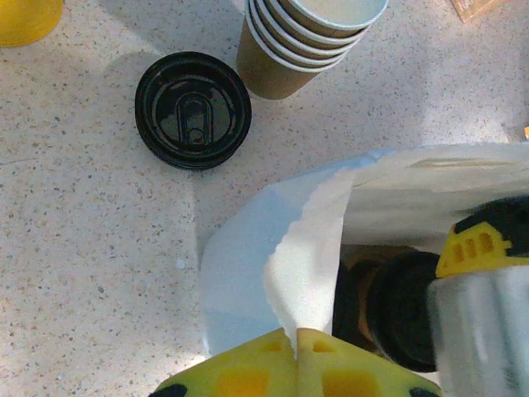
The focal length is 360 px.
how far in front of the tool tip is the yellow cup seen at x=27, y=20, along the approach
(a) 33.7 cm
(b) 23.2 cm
b
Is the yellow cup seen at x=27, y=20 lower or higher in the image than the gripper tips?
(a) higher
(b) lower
a
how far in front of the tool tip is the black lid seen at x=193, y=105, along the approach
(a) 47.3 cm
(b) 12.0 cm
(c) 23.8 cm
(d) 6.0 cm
c
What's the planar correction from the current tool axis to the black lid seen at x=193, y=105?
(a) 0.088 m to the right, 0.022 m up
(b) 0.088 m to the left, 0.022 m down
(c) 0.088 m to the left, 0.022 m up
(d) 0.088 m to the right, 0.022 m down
c
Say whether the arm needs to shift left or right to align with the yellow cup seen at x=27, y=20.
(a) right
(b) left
b
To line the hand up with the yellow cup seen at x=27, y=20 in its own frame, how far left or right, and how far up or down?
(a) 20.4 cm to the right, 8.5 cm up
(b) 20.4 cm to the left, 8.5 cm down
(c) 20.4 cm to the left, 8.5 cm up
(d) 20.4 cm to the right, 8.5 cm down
c
